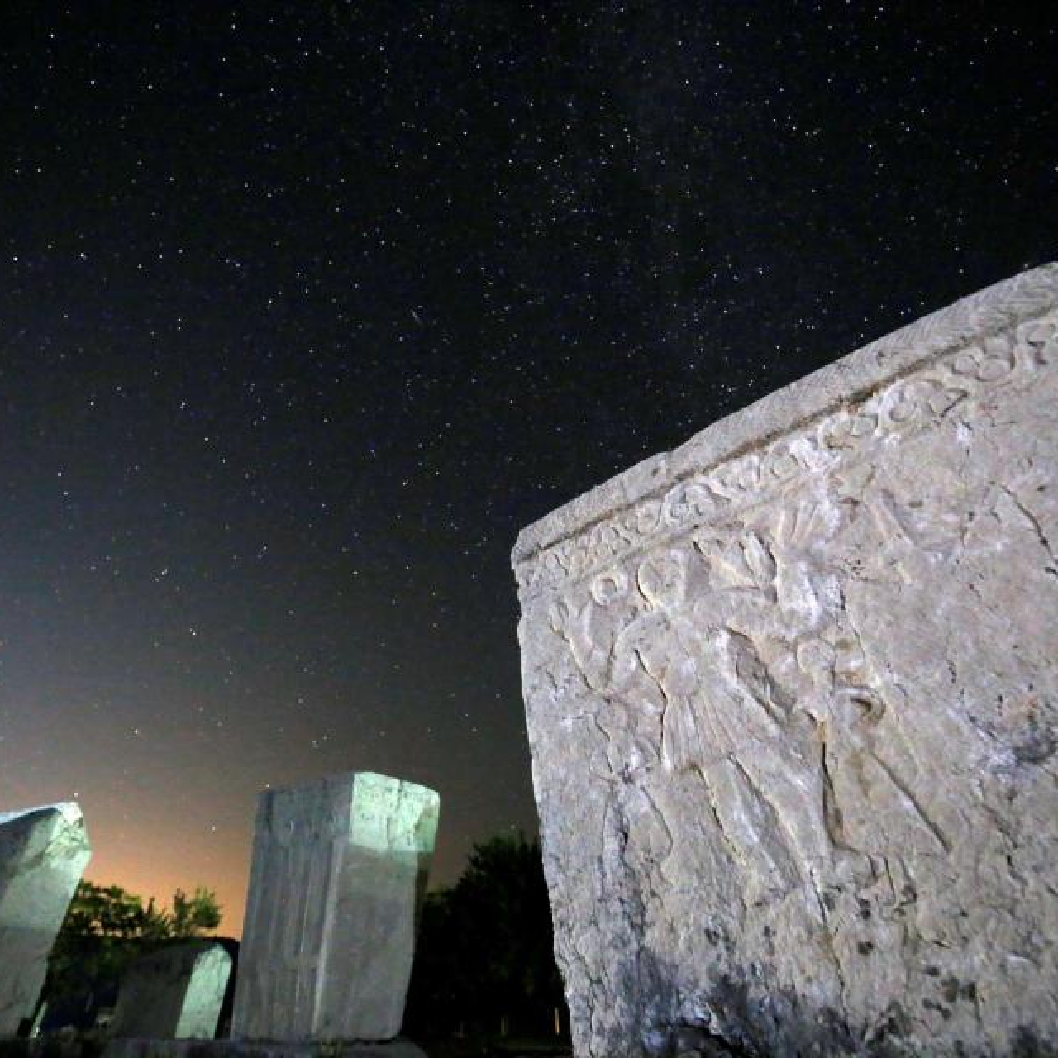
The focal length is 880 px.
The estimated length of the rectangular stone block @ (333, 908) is 1.5 m.
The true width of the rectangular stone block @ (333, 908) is 0.9 m.
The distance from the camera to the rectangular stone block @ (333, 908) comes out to 4.6 m.
